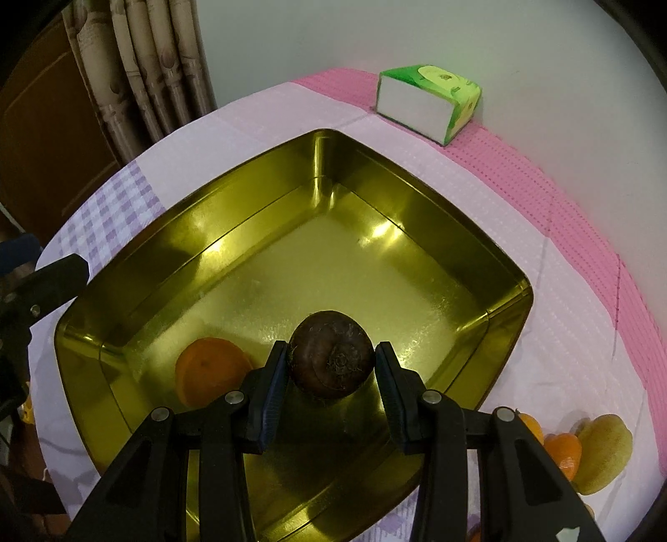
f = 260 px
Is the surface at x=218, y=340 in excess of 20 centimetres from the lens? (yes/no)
No
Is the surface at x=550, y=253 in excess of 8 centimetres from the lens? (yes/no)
Yes
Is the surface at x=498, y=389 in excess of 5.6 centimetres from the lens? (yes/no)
Yes
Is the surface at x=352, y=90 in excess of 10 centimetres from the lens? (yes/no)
Yes
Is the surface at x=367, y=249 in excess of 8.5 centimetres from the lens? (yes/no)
Yes
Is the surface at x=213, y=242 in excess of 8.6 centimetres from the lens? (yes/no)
Yes
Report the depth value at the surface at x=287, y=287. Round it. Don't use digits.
Sixteen centimetres
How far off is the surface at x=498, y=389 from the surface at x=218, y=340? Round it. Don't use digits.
Seventeen centimetres
